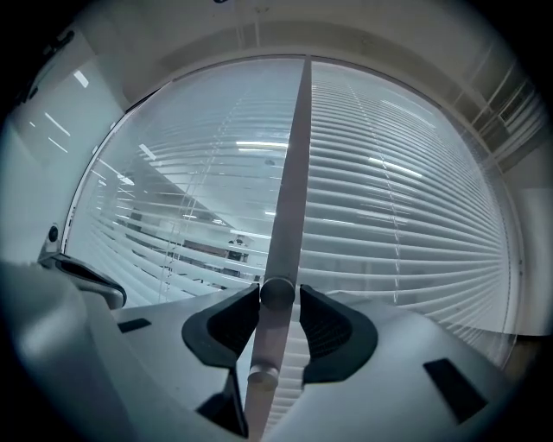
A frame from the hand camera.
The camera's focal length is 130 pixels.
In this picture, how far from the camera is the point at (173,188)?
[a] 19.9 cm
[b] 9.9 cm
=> a
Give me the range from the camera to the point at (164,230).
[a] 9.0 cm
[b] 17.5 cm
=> b
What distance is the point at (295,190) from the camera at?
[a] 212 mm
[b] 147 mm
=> b
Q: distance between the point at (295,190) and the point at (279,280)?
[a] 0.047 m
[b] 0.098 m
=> b
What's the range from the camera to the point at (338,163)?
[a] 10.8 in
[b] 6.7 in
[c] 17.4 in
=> b
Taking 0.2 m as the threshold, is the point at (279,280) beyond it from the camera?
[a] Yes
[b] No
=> b
